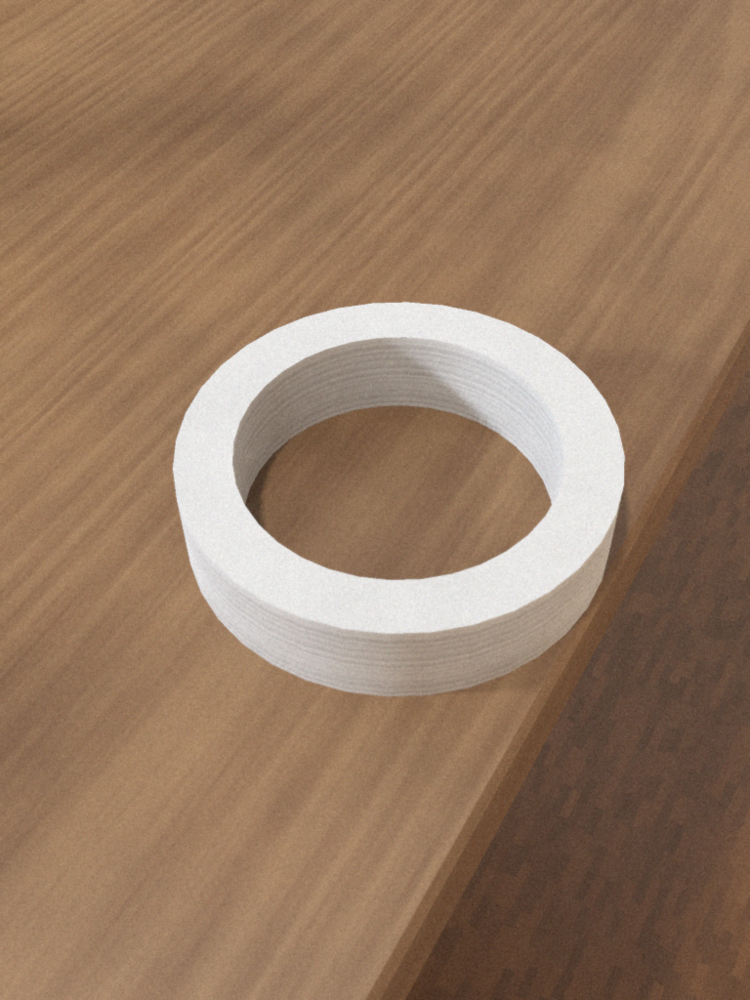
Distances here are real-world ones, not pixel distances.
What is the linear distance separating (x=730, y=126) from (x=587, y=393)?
6.66 inches

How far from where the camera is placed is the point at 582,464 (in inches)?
10.57

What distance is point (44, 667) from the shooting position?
263 millimetres

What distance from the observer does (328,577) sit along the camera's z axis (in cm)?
24.8

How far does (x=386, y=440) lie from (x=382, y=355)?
0.022 meters

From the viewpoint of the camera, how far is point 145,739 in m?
0.251

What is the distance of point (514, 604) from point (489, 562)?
0.011 meters

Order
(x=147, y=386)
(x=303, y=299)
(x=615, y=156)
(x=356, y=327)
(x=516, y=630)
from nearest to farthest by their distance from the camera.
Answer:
(x=516, y=630) < (x=356, y=327) < (x=147, y=386) < (x=303, y=299) < (x=615, y=156)

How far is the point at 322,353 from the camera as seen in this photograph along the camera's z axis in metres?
0.295

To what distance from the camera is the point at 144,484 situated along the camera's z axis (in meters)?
0.298

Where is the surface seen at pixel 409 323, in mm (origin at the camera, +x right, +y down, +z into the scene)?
(9, -45, 301)

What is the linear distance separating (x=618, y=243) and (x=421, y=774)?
0.616 ft

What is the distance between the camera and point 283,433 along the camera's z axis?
30.4 cm

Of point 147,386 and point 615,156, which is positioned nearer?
point 147,386

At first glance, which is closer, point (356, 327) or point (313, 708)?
point (313, 708)

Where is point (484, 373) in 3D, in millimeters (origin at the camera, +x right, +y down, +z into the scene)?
(27, -32, 297)

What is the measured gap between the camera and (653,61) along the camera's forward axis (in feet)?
1.408

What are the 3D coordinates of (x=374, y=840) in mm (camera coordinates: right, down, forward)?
(0, 67, 236)

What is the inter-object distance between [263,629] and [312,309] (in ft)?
0.395

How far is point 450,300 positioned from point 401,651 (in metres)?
0.134

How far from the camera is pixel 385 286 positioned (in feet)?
1.141

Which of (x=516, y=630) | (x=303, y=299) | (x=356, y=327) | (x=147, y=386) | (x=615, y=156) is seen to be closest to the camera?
(x=516, y=630)

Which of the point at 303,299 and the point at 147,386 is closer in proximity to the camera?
the point at 147,386
